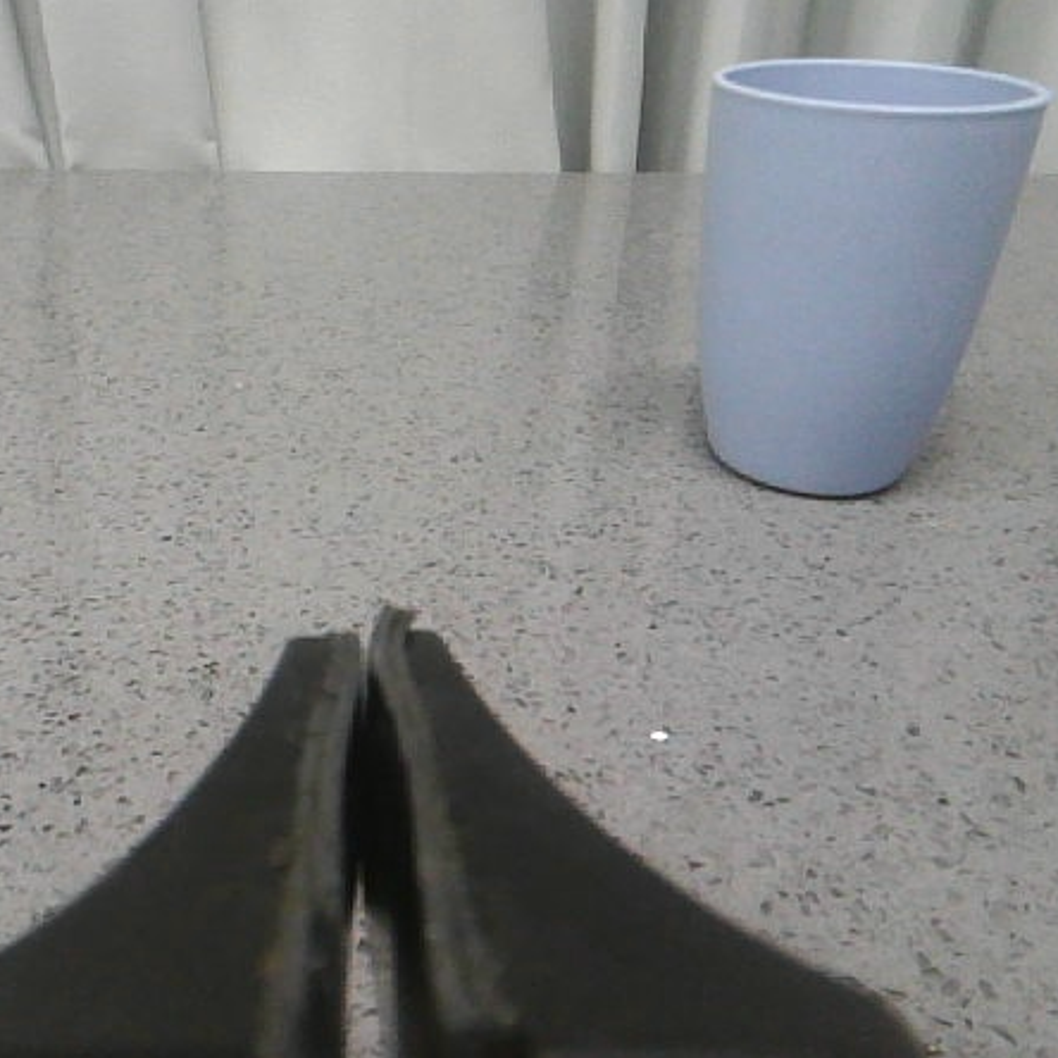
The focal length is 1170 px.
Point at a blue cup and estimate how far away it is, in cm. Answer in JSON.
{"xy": [866, 179], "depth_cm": 26.8}
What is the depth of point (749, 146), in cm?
28.5
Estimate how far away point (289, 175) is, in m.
0.66
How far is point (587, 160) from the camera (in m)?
0.69
